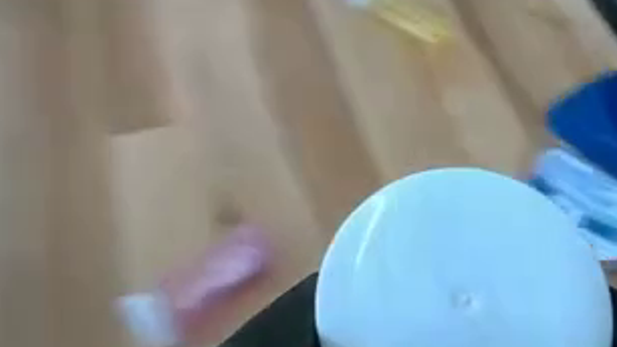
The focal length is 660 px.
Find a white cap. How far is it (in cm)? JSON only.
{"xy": [464, 317], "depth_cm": 8.3}
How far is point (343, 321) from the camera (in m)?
0.083
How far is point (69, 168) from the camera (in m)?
0.335
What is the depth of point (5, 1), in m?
0.405
